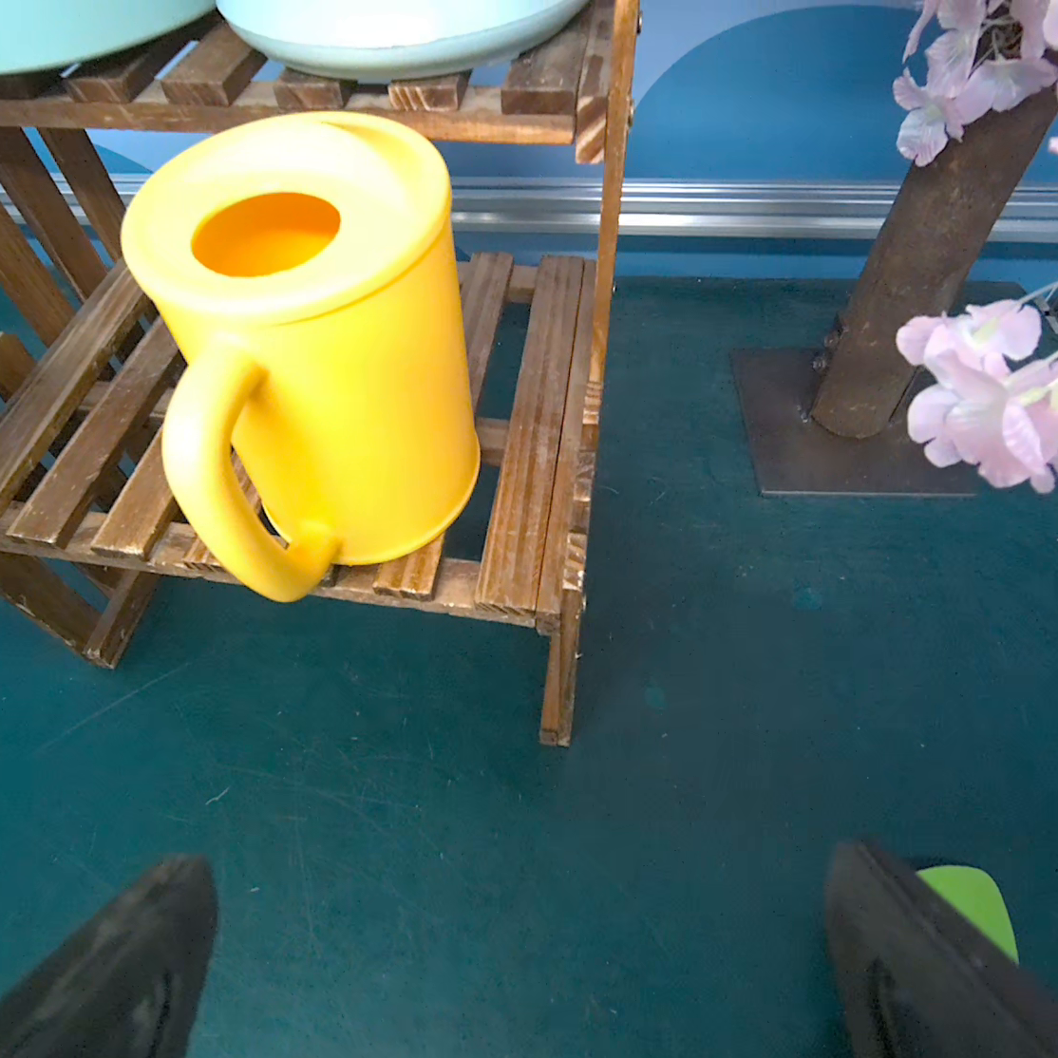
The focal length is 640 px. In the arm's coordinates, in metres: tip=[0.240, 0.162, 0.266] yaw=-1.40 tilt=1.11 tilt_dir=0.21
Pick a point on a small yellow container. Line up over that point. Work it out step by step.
Small yellow container: pixel (351, 393)
Spot straight below the gripper: (538, 1014)
Offset right in the picture ~ -0.048 m
Offset up in the picture ~ 0.129 m
Picture right, in the arm's axes = (cos(yaw), sin(yaw)) = (cos(-1.40), sin(-1.40)) = (0.170, -0.985)
Picture up, in the arm's axes = (-sin(yaw), cos(yaw)) = (0.985, 0.170)
Move = offset right * picture right + offset up * picture up = -0.048 * (0.170, -0.985) + 0.129 * (0.985, 0.170) = (0.119, 0.069) m
New position = tip + move = (0.240, 0.162) + (0.119, 0.069) = (0.359, 0.231) m
Distance to move = sqrt(0.119**2 + 0.069**2) = 0.138 m
Already lined up (within 0.02 m)? 0.138 >= 0.02, so no
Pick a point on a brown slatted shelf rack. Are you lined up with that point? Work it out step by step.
Brown slatted shelf rack: pixel (41, 500)
Spot straight below the gripper: (538, 1014)
Offset right in the picture ~ -0.215 m
Offset up in the picture ~ 0.168 m
Picture right, in the arm's axes = (cos(yaw), sin(yaw)) = (cos(-1.40), sin(-1.40)) = (0.170, -0.985)
Picture up, in the arm's axes = (-sin(yaw), cos(yaw)) = (0.985, 0.170)
Move = offset right * picture right + offset up * picture up = -0.215 * (0.170, -0.985) + 0.168 * (0.985, 0.170) = (0.129, 0.240) m
New position = tip + move = (0.240, 0.162) + (0.129, 0.240) = (0.369, 0.402) m
Distance to move = sqrt(0.129**2 + 0.240**2) = 0.272 m
Lined up (within 0.02 m)? 0.272 >= 0.02, so no
